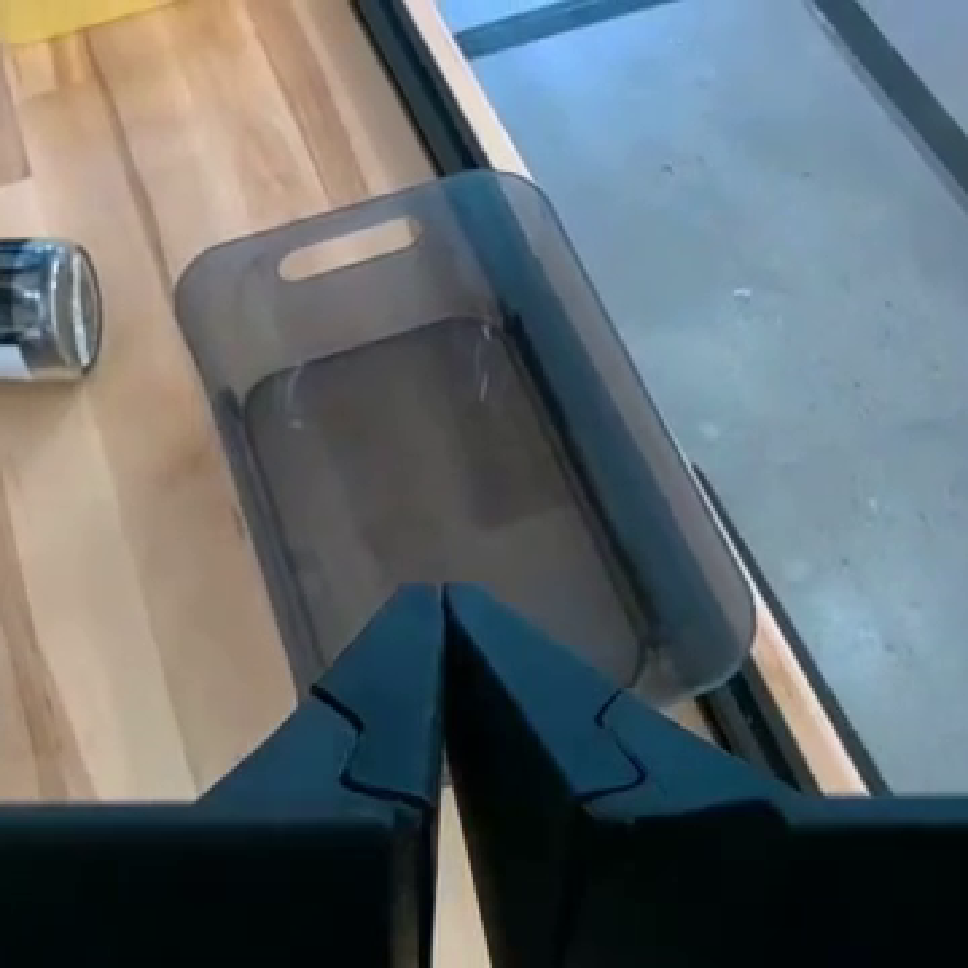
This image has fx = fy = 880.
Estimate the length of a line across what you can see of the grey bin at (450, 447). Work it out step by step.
Actual span ~ 15.6 cm
Edge pixels: (254, 534), (651, 407)
Apparent span = sqrt((651 - 254)**2 + (534 - 407)**2) = 417 px
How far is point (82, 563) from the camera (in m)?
0.353
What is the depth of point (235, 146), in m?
0.433
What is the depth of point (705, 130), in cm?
151.4
